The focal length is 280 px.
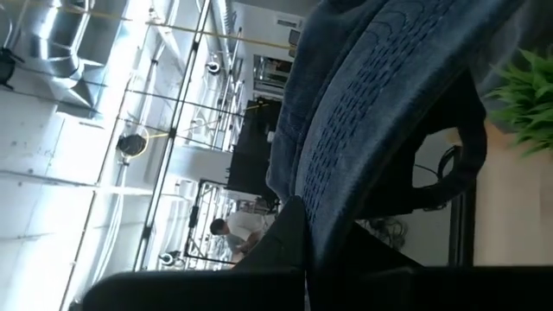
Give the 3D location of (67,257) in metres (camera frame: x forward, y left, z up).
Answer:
(2.828, 2.157, -1.019)

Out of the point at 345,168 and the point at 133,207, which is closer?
the point at 345,168

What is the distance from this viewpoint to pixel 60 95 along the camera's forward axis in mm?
2310

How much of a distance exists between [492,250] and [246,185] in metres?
2.642

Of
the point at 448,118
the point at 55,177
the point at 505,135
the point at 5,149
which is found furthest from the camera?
the point at 55,177

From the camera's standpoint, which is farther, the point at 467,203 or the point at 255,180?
the point at 255,180

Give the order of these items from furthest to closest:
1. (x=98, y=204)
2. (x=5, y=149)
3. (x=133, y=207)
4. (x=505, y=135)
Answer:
(x=133, y=207)
(x=98, y=204)
(x=5, y=149)
(x=505, y=135)

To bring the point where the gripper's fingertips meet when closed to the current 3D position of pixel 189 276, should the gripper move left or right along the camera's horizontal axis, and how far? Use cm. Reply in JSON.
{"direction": "left", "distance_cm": 2.1}

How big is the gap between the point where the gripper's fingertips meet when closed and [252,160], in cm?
277.8

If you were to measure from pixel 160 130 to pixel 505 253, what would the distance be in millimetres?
3820

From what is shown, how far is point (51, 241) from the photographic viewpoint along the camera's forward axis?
2598 millimetres

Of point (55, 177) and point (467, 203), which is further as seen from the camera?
point (55, 177)

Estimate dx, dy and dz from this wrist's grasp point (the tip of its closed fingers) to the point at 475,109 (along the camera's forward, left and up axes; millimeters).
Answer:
(3, -70, 39)

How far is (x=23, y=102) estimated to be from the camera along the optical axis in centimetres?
214.3

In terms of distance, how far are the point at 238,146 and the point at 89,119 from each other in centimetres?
140.7

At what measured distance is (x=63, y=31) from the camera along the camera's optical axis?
206.2cm

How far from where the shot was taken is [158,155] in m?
3.759

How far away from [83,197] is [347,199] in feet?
11.608

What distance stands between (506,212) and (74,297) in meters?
3.878

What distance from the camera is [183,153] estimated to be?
11.727 feet

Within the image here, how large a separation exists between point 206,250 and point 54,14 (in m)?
2.662

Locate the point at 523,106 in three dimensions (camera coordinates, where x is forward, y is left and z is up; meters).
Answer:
(0.286, -0.253, 0.053)

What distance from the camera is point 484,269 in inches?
1.35

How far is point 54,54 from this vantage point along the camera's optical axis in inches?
79.29

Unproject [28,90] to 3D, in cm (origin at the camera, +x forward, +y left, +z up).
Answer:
(214.9, 194.0, 52.8)

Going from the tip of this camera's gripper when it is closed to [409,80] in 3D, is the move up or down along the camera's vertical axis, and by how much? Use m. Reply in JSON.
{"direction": "up", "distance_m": 0.038}

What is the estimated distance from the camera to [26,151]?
221.8cm
